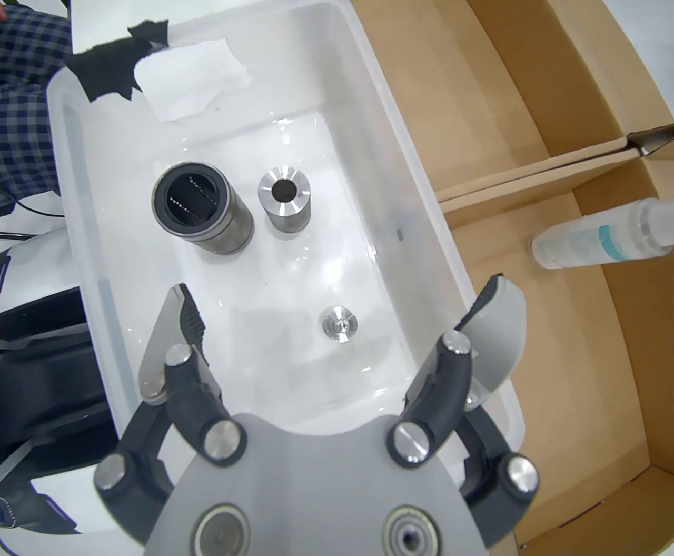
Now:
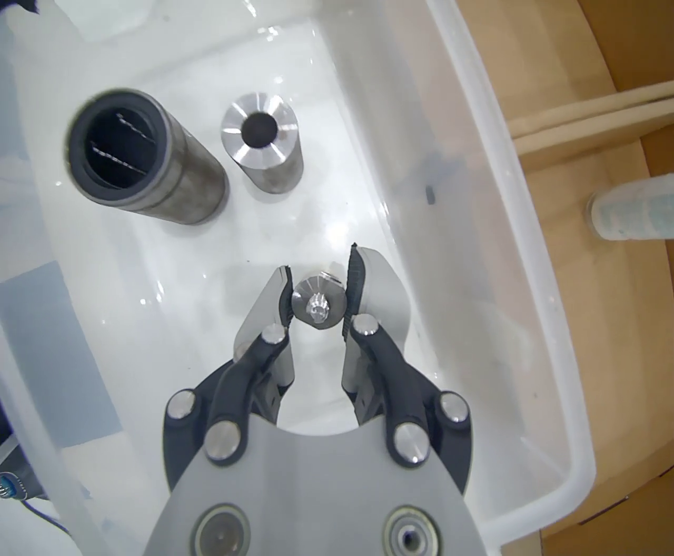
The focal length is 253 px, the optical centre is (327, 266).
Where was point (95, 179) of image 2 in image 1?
[172, 218]
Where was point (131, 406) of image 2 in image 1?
hidden
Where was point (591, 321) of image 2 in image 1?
[541, 334]
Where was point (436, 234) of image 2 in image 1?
[406, 262]
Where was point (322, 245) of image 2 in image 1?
[324, 272]
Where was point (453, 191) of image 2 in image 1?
[412, 232]
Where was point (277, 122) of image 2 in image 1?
[297, 186]
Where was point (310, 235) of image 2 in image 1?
[314, 264]
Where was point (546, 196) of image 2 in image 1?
[494, 236]
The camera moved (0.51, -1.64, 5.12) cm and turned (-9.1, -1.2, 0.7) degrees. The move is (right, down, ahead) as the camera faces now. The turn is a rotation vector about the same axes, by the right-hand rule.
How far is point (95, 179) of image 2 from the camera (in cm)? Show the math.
Same point in image 1: (172, 218)
Lens distortion: too large to triangulate
Estimated depth ≈ 10.8 cm
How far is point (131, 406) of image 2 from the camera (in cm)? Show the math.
Same point in image 1: hidden, so can't triangulate
Estimated depth ≈ 17.8 cm
